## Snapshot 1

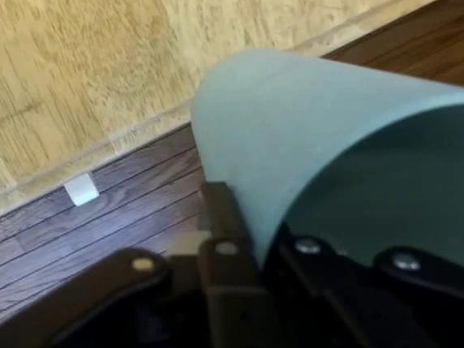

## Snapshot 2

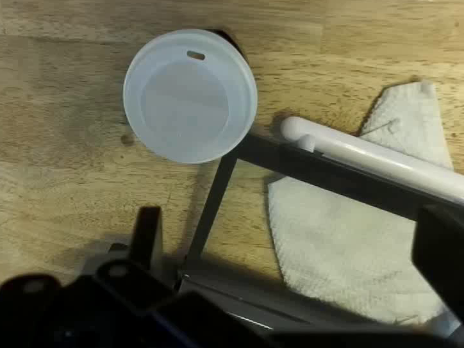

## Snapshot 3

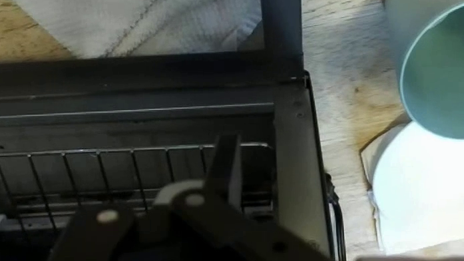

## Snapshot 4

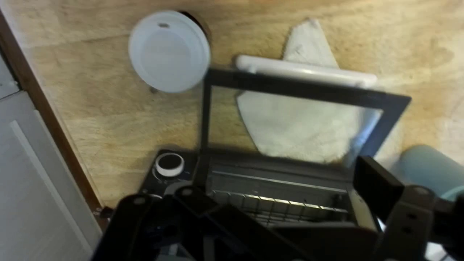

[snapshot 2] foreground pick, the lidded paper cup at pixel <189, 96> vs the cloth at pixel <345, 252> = lidded paper cup
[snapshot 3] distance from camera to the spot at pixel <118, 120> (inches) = 15.2
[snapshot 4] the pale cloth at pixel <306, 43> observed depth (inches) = 15.1
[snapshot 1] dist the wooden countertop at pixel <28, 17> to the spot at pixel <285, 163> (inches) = 9.5
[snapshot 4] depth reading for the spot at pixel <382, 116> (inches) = 14.5
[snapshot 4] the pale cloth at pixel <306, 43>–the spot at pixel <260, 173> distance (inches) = 8.8
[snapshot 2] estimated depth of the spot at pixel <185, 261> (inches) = 17.9
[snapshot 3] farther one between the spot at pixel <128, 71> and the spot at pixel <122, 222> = spot at pixel <128, 71>
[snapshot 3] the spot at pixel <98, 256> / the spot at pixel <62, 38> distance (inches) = 12.6
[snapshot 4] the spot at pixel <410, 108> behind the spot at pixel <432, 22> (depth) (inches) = 2.3
